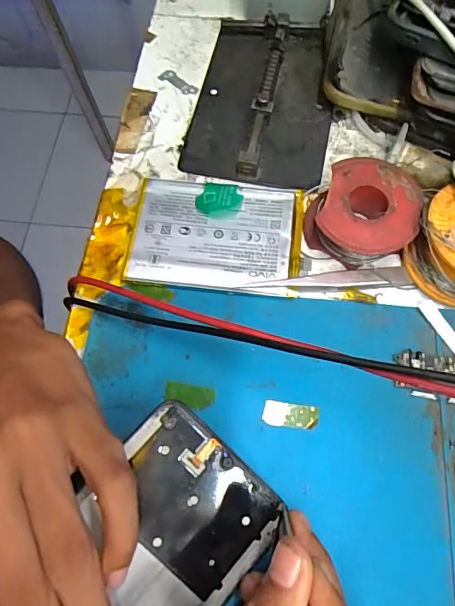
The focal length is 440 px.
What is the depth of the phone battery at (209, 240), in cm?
22.6
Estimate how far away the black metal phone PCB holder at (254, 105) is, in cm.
25.6
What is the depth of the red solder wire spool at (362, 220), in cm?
21.8
